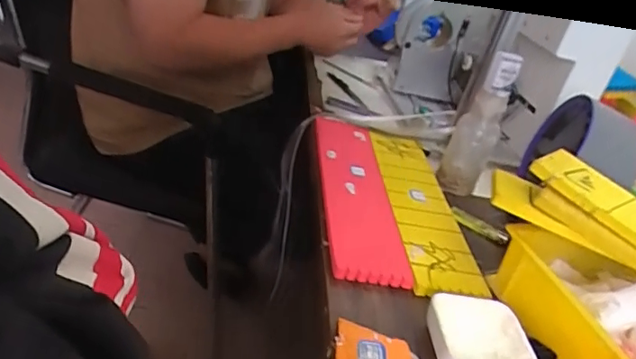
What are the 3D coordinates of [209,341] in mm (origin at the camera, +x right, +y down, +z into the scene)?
(-247, 368, 1192)

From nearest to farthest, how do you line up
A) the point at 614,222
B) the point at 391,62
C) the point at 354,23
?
1. the point at 614,222
2. the point at 354,23
3. the point at 391,62

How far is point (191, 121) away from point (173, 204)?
0.220 m

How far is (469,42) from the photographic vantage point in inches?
36.91

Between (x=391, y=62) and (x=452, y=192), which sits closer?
(x=452, y=192)

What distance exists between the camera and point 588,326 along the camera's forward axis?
0.444 m

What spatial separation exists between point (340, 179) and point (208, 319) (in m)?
0.699

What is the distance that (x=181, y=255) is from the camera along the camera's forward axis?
4.101 ft

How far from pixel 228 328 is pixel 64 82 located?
65.3cm

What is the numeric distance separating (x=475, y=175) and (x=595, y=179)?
198mm

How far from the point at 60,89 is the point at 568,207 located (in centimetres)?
82.1

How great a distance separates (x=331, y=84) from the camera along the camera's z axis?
39.64 inches

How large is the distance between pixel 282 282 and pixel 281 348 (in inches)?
7.11

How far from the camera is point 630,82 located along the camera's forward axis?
0.917 meters

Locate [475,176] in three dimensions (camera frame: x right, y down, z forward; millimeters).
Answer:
(224, -4, 745)

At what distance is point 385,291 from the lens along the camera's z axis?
1.707ft

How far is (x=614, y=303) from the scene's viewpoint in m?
0.451

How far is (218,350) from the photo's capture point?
1245mm

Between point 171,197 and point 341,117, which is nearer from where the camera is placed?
point 341,117

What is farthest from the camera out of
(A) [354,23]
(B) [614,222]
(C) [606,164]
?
(A) [354,23]

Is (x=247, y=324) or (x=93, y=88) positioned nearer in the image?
(x=93, y=88)

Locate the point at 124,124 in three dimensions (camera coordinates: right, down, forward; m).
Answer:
(-0.329, -0.093, 0.892)

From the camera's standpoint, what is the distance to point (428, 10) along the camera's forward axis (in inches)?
37.14
